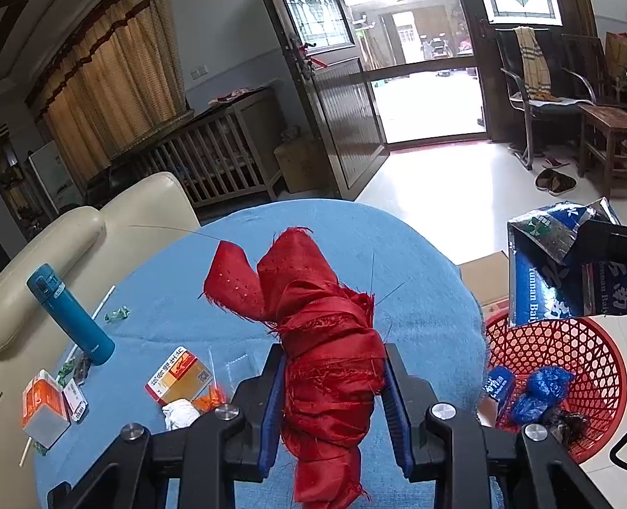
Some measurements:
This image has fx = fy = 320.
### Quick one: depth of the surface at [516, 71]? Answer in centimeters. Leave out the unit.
162.2

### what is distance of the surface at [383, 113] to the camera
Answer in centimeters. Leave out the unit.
255.5

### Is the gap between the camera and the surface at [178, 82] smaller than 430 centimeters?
yes

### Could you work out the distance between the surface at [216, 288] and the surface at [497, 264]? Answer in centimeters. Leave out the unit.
64.4

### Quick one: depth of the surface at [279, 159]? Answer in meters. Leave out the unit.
2.263

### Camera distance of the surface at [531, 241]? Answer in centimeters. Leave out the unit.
15.8

